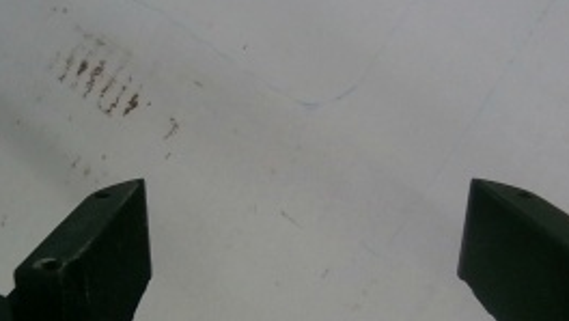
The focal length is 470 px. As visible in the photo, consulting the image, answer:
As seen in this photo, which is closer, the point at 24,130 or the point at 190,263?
the point at 190,263

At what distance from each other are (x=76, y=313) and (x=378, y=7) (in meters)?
0.29

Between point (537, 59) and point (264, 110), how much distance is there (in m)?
0.17

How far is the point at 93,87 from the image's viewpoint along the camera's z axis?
0.32 m

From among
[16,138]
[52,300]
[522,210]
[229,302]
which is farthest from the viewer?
[16,138]

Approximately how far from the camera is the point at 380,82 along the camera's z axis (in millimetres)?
304

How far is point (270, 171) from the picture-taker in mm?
300

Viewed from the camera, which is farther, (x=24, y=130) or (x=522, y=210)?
(x=24, y=130)

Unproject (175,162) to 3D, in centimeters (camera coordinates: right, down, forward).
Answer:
(-7.2, 0.2, 30.5)

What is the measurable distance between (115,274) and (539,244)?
0.242 ft

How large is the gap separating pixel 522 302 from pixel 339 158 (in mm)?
215

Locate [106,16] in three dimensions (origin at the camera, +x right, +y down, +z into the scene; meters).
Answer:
(-0.124, -0.100, 0.323)

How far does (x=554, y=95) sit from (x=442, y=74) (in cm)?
6.8

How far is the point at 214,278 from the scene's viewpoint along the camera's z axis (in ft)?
0.96

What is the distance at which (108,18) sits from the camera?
32.3 cm

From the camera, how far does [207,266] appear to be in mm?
294

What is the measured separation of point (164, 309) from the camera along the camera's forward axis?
0.959 ft

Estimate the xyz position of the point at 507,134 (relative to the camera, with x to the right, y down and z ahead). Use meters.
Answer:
(0.136, -0.016, 0.295)

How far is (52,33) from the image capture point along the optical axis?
324 mm

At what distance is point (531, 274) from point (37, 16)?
34.9 cm

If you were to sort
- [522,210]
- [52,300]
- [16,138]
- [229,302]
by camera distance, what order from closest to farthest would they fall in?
[52,300] → [522,210] → [229,302] → [16,138]

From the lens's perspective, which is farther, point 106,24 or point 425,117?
point 106,24

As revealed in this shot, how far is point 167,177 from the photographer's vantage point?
30.4cm
